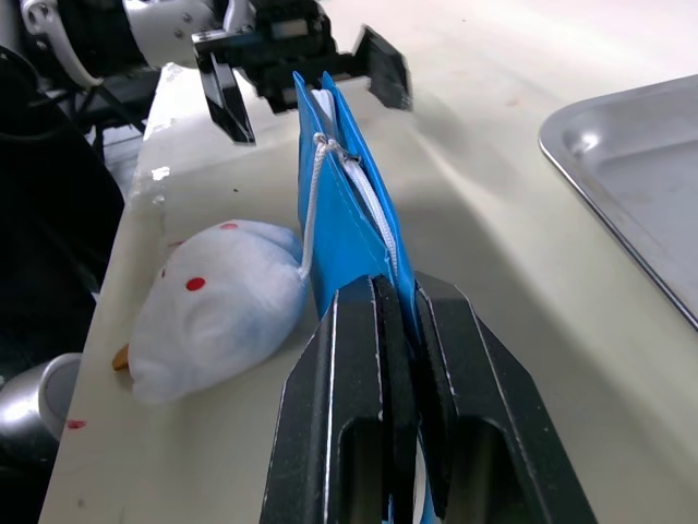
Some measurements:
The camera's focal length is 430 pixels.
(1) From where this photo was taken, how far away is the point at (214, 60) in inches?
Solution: 8.8
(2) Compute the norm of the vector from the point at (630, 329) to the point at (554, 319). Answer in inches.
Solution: 1.1
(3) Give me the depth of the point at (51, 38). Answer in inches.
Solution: 10.4
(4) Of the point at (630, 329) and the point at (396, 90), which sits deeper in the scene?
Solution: point at (396, 90)
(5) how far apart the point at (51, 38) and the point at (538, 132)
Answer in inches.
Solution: 12.4
